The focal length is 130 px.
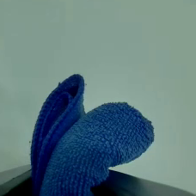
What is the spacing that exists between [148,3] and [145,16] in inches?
1.77

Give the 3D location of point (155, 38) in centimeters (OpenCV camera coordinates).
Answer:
(18.8, -18.6, 40.4)

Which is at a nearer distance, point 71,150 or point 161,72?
point 71,150

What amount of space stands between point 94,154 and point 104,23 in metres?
0.447

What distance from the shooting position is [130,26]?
40.0 cm

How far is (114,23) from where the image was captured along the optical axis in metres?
0.410

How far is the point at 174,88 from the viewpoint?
0.449 m

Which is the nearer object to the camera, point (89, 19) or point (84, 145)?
point (84, 145)

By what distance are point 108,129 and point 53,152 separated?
3.6 centimetres

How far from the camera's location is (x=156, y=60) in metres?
0.425

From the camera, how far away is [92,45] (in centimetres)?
43.8

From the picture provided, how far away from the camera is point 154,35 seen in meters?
0.402

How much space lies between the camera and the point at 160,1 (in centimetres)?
37.2

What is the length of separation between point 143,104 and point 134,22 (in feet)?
0.897

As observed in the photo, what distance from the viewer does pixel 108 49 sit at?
0.441 metres

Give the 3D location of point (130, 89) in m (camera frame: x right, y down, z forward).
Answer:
(0.116, -0.028, 0.469)
